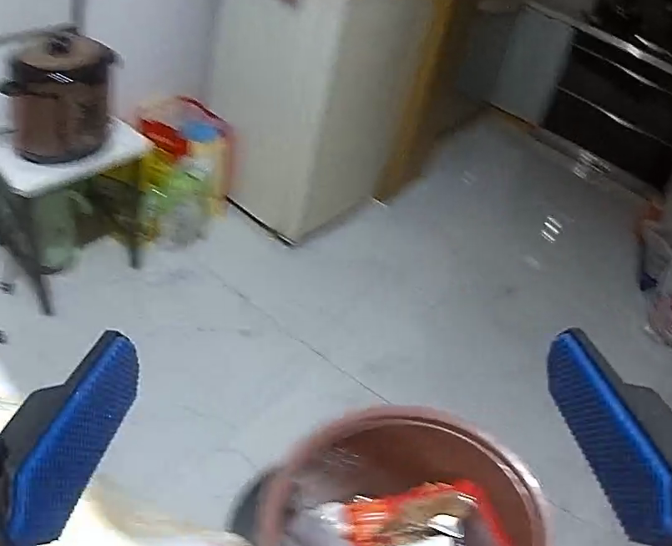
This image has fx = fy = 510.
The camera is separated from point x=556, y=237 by 212 cm.
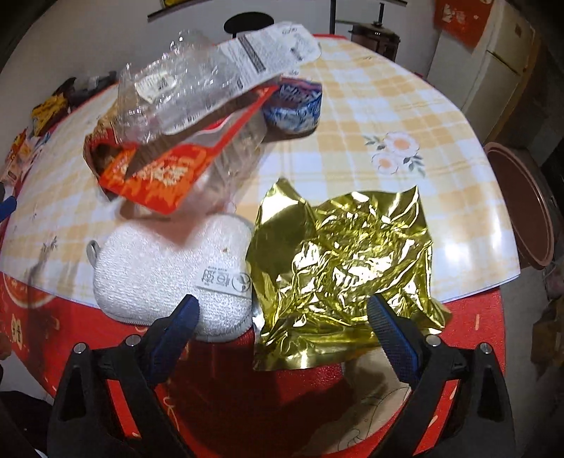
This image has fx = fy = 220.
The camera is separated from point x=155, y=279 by 13 cm.
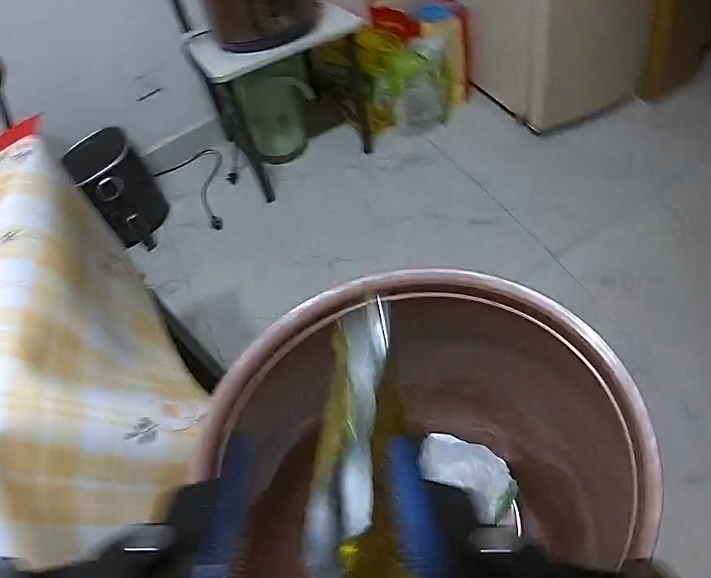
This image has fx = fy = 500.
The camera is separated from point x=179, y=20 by 122 cm.
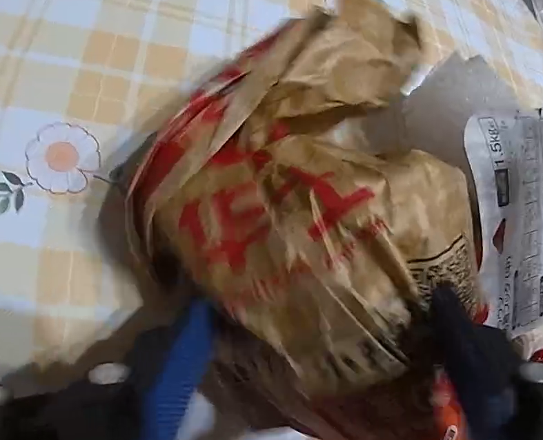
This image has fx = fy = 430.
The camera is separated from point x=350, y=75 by 12 cm.
